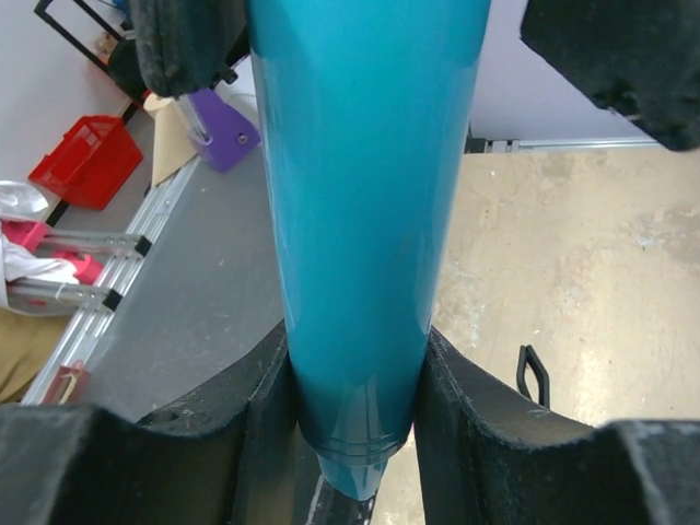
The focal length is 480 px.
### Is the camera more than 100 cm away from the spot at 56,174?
Yes

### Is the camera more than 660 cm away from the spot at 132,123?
No

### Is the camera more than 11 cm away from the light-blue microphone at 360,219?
No

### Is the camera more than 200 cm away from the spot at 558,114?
No

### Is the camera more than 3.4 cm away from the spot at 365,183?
Yes

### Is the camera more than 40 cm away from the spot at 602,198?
Yes

